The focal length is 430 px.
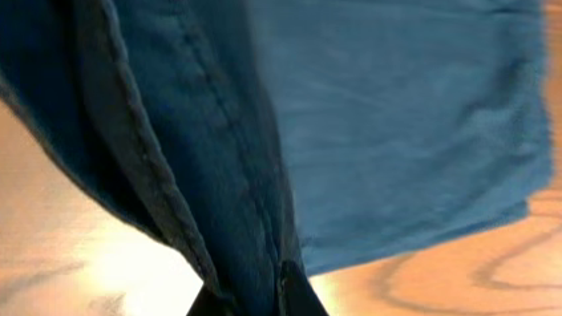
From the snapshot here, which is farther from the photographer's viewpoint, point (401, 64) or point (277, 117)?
point (401, 64)

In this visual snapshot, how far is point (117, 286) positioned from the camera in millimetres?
310

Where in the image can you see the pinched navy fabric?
(226,158)

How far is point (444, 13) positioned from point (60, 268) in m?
0.346

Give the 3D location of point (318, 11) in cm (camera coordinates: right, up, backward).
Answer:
(2.7, 10.8, -31.2)

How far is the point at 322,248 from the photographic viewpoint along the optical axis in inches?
13.44

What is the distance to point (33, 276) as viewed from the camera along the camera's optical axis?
11.59 inches

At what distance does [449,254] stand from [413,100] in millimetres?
136

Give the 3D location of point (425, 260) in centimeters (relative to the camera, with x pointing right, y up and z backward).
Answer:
(12.0, -8.5, -37.1)

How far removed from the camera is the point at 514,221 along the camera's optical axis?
386 mm

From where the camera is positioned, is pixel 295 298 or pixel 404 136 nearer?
pixel 295 298

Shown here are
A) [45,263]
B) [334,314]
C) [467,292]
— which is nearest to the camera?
[45,263]

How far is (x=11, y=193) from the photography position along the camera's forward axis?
28.2 cm

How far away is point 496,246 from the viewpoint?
0.386 m

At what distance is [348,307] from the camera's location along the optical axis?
1.178ft

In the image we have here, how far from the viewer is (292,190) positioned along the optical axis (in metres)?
0.326

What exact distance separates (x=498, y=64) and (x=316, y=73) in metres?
0.160

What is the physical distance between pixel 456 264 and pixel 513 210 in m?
0.069
